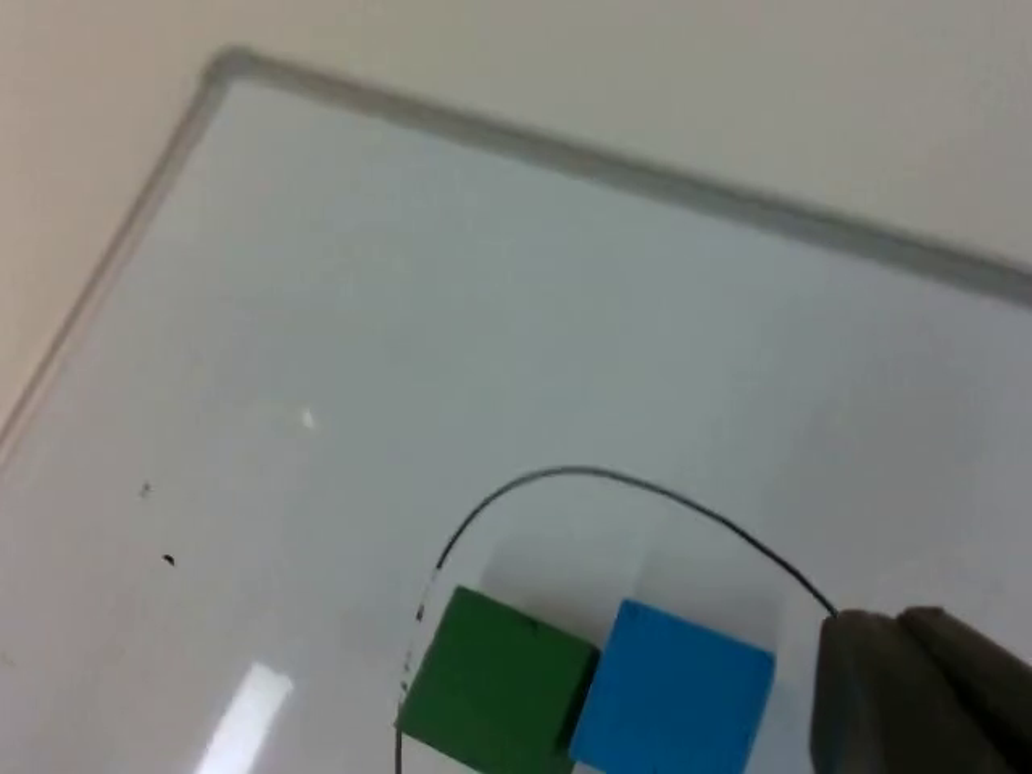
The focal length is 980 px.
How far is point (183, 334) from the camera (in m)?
0.464
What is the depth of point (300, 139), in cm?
49.3
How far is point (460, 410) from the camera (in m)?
0.417
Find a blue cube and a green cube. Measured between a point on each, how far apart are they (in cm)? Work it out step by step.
Blue cube: at (679, 692), depth ≈ 30.2 cm
Green cube: at (495, 697), depth ≈ 31.5 cm
Difference across the image ≈ 5.7 cm
Depth difference = 31.5 - 30.2 = 1.3 cm
Total distance = √(difference across the image² + depth difference²) = √(5.7² + 1.3²) = 5.8 cm
